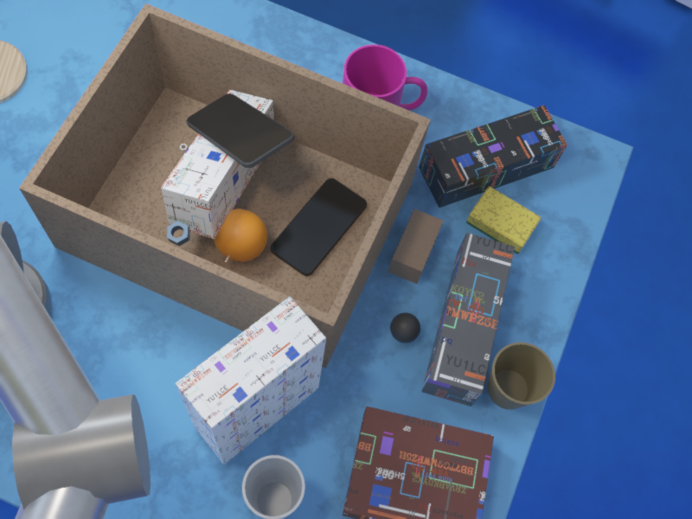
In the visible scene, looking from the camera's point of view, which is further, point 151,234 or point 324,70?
point 324,70

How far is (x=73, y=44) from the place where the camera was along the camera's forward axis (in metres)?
1.272

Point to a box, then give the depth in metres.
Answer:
(469, 320), 1.072 metres

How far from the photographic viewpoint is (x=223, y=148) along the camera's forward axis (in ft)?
3.472

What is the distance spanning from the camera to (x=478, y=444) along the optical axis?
103.9 centimetres

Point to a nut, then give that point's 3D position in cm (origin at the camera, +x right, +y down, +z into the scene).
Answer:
(176, 227), at (-21.3, -4.1, 107.3)

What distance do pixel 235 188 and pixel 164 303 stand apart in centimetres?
17.9

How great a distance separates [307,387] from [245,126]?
13.28 inches

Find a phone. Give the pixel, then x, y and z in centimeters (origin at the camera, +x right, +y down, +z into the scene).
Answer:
(318, 227), at (-3.7, -4.5, 116.9)

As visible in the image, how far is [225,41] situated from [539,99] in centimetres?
114.8

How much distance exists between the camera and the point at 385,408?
1.087 m

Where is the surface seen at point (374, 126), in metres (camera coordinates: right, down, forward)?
(0.038, -0.173, 1.108)

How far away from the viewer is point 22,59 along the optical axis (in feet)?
4.068

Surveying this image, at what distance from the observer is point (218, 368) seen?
2.878 ft

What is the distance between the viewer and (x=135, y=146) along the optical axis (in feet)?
3.962

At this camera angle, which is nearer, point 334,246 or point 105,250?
point 105,250

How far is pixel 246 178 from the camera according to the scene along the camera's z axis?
1.134m

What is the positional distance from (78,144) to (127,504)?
44.4cm

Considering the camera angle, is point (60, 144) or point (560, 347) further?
point (560, 347)

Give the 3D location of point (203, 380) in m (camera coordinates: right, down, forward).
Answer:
(-0.146, 0.124, 0.871)
